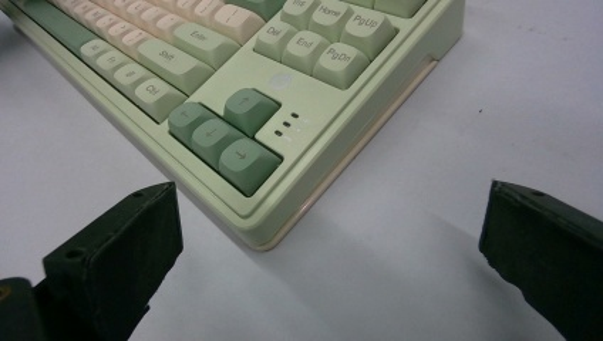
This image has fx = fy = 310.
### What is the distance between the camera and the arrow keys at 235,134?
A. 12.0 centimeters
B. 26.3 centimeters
A

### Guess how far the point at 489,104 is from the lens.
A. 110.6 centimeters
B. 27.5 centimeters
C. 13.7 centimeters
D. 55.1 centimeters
C

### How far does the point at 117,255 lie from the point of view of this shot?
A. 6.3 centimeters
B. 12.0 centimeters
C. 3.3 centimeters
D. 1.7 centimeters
A

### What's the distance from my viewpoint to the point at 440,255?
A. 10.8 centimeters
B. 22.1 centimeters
A

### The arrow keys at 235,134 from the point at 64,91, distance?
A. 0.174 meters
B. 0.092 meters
A

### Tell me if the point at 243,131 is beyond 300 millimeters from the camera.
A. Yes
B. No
B

